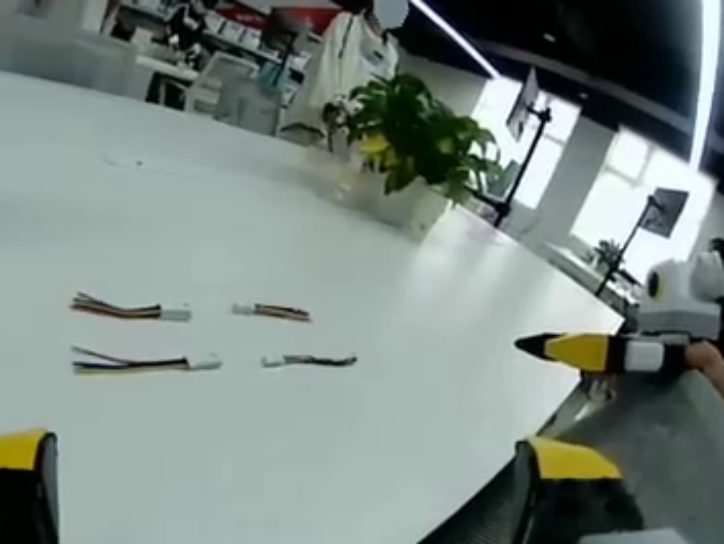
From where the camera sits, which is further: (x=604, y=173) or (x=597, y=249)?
(x=604, y=173)

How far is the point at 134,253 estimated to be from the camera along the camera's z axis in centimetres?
35.2

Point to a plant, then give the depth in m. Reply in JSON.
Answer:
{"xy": [415, 138], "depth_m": 0.878}

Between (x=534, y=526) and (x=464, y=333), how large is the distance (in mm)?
497

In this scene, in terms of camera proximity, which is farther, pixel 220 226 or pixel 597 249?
pixel 597 249

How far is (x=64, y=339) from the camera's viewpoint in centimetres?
22.1

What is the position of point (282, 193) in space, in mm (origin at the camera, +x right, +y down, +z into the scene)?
(-144, -141, 770)

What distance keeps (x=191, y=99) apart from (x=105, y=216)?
2672 millimetres

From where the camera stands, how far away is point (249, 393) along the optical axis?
27.6cm

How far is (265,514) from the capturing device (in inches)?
7.70

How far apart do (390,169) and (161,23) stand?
526.8 cm

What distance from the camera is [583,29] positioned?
10.755ft

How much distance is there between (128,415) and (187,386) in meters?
0.050

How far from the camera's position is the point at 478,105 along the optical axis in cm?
578.4

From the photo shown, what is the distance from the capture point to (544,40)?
159.80 inches

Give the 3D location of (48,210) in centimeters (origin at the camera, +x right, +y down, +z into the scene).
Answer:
(-29.7, -5.5, 33.2)

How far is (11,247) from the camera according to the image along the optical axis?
25.7 centimetres
